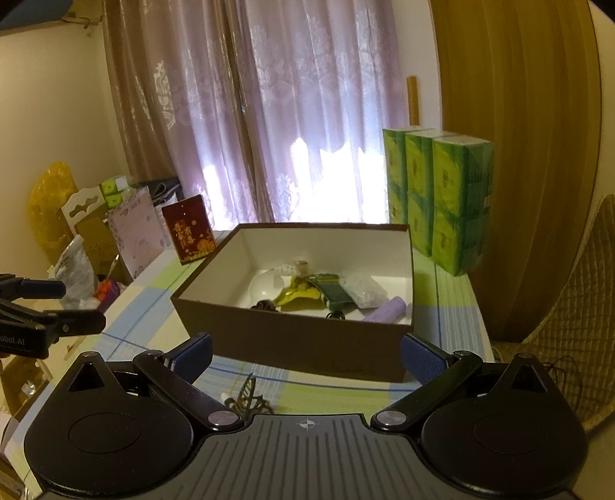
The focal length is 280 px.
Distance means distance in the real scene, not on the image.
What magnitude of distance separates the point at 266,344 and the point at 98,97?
2223mm

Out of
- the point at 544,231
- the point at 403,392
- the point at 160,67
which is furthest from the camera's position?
the point at 160,67

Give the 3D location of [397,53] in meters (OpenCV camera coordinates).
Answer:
(0.443, -1.037, 1.068)

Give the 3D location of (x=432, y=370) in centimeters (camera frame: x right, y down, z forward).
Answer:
(4.9, 4.0, 10.0)

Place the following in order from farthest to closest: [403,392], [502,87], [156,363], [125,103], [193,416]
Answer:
[125,103] → [502,87] → [403,392] → [156,363] → [193,416]

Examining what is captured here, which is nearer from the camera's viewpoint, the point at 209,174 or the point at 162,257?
the point at 162,257

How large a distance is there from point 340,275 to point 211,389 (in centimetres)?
33.3

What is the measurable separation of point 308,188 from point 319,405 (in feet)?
4.536

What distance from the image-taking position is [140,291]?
2.089ft

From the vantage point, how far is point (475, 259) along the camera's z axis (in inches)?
20.55

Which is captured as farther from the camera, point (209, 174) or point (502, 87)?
point (209, 174)

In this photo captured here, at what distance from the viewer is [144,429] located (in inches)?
1.87

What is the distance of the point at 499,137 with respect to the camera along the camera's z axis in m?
0.517

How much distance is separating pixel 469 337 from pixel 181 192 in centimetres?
179.5

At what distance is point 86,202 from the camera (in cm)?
128.5

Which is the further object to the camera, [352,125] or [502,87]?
[352,125]

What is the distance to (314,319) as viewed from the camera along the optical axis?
33.1 centimetres

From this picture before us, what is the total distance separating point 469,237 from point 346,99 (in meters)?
1.124

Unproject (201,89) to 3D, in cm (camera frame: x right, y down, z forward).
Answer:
(-59.9, -101.2, 133.7)

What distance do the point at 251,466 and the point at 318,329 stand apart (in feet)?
0.988

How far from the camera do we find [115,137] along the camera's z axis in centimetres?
162.7

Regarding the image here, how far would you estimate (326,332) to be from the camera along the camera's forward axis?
339 mm

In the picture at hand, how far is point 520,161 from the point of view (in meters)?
0.530
